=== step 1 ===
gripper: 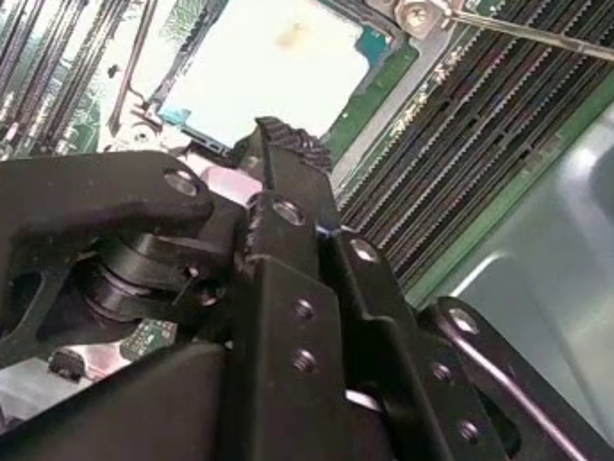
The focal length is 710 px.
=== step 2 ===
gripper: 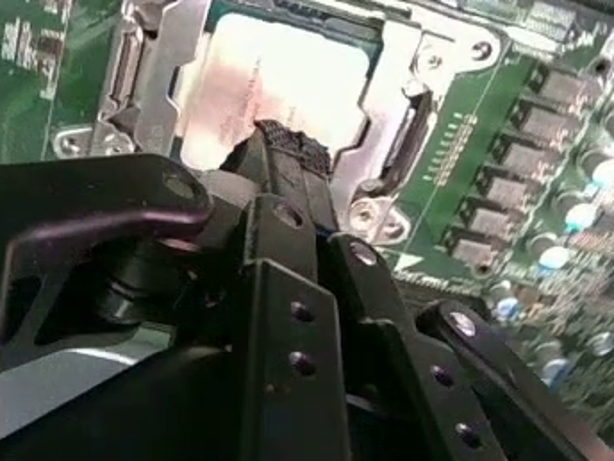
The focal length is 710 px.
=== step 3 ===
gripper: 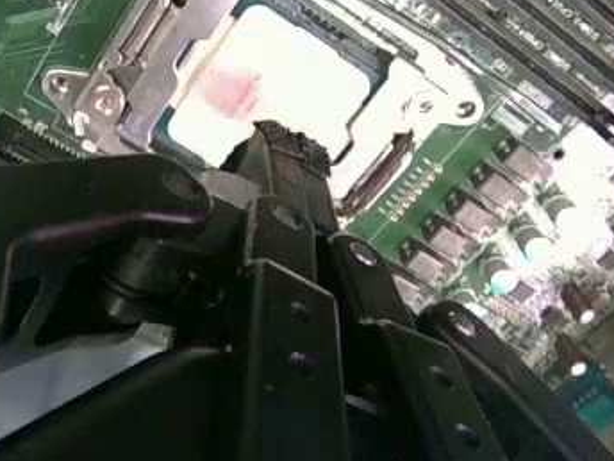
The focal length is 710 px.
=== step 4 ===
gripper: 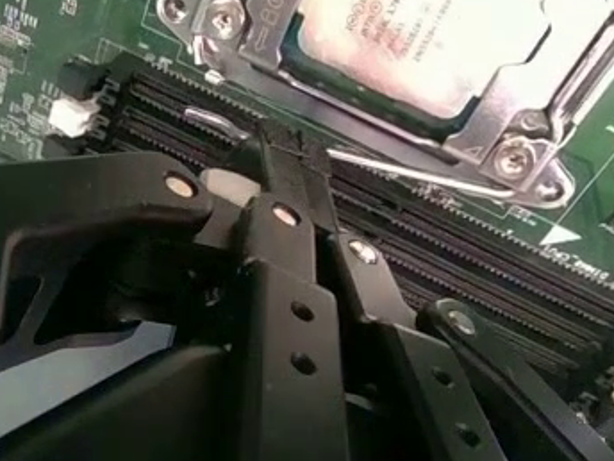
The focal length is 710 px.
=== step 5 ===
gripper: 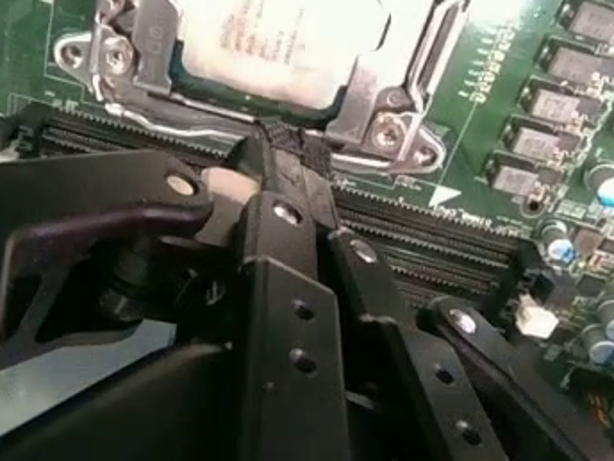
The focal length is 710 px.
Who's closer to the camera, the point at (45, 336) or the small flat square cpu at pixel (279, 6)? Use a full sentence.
Between the point at (45, 336) and the small flat square cpu at pixel (279, 6), the one more in the foreground is the point at (45, 336).
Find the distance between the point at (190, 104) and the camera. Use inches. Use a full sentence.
Seen from the camera, the point at (190, 104) lies at a depth of 6.9 in.
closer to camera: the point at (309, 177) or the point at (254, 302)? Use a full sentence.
Between the point at (309, 177) and the point at (254, 302), the one that comes first in depth is the point at (254, 302).
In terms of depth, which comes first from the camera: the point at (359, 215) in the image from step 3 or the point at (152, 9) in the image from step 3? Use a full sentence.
Of the point at (359, 215) in the image from step 3 and the point at (152, 9) in the image from step 3, nearest the camera position is the point at (152, 9) in the image from step 3.
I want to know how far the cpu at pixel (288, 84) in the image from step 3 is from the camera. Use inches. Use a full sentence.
Relative to the camera, the cpu at pixel (288, 84) in the image from step 3 sits at a depth of 7.1 in.
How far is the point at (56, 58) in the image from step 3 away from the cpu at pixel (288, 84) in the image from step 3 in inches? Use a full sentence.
The vector from the point at (56, 58) in the image from step 3 to the cpu at pixel (288, 84) in the image from step 3 has a length of 2.4 in.
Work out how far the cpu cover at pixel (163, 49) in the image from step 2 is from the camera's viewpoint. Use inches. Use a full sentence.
The cpu cover at pixel (163, 49) in the image from step 2 is at a depth of 6.6 in.
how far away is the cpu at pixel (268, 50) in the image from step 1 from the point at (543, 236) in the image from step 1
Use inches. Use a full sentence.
Between the point at (543, 236) in the image from step 1 and the cpu at pixel (268, 50) in the image from step 1, the distance is 3.9 in.
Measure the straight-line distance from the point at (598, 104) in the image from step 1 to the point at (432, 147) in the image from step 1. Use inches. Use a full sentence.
The distance separating the point at (598, 104) in the image from step 1 and the point at (432, 147) in the image from step 1 is roughly 1.9 in.
